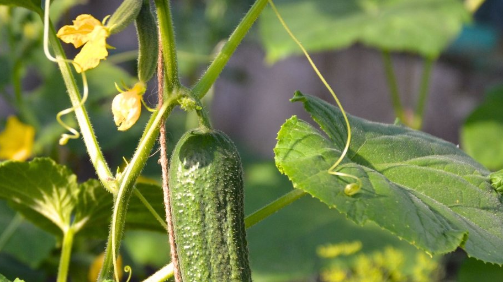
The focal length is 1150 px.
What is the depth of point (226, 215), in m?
0.501
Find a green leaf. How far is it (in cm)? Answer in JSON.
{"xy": [406, 187], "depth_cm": 54.1}
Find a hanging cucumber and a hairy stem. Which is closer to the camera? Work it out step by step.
Hanging cucumber: pixel (216, 249), depth ~ 49.8 cm
Hairy stem: pixel (81, 117), depth ~ 54.9 cm
Comparison: 49.8 < 54.9
Closer to the camera: hanging cucumber
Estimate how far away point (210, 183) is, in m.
0.496
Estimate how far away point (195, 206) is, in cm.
49.9
